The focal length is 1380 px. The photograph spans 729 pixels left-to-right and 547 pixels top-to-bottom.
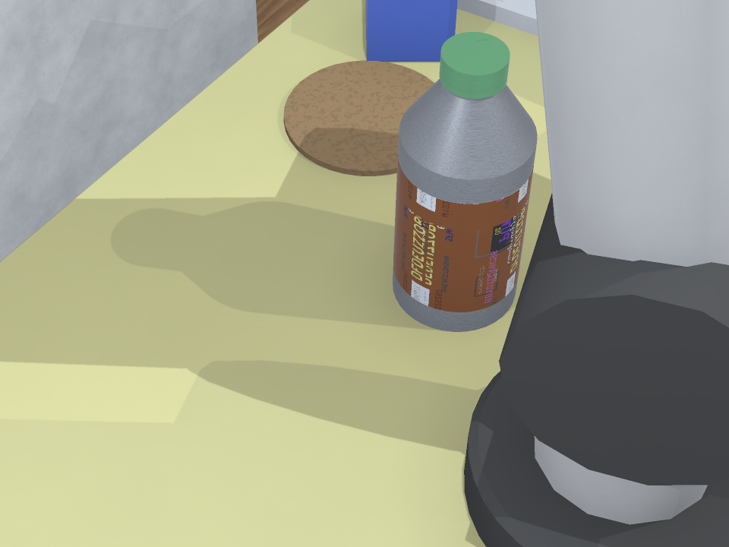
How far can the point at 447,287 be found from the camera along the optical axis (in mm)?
663

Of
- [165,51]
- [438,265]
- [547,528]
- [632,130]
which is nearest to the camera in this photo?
[632,130]

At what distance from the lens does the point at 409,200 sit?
639 mm

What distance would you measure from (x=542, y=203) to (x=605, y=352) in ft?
0.93

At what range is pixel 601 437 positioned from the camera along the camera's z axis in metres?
0.51

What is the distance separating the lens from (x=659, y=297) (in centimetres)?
45.1

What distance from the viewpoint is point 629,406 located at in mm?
492

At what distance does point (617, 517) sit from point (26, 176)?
2.578 ft

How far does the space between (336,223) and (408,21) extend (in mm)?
145

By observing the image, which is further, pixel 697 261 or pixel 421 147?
pixel 421 147

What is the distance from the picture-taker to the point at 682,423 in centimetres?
49.0

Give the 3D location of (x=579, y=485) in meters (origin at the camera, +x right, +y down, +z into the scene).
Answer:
(0.088, 0.087, 0.567)

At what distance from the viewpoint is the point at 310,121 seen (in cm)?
78.6

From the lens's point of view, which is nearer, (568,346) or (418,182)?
(568,346)

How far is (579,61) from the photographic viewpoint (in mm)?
418

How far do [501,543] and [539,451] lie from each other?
4.2 cm

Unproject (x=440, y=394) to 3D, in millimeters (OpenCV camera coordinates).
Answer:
(36, 58, 660)
